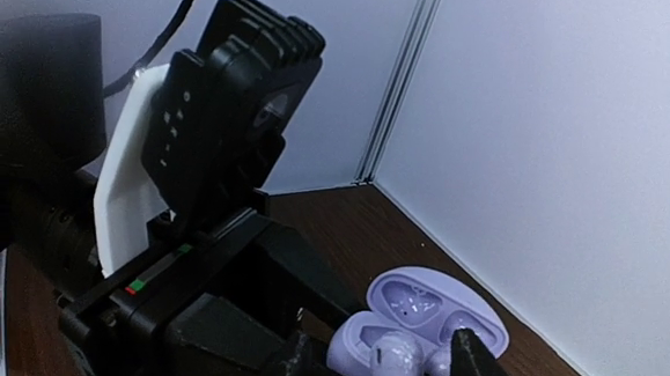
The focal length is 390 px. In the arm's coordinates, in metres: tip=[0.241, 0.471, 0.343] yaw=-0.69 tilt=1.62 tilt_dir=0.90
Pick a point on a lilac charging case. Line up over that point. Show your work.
Lilac charging case: pixel (422, 303)
Spot straight below the gripper: (382, 350)
Offset right in the picture ≈ 0.013 m
Offset up in the picture ≈ 0.019 m
Picture right, in the arm's axes = (cos(yaw), sin(yaw)) = (cos(-0.69), sin(-0.69)) = (0.771, -0.637)
Picture up, in the arm's axes = (-sin(yaw), cos(yaw)) = (0.637, 0.771)
Move = offset right × picture right + offset up × picture up = 0.013 × (0.771, -0.637) + 0.019 × (0.637, 0.771) = (0.022, 0.006) m
New position = tip + move = (0.241, 0.471) + (0.022, 0.006) = (0.263, 0.477) m
Length of the move = √(0.022² + 0.006²) = 0.023 m
Lined up already (within 0.02 m)? 0.023 ≥ 0.02, so no
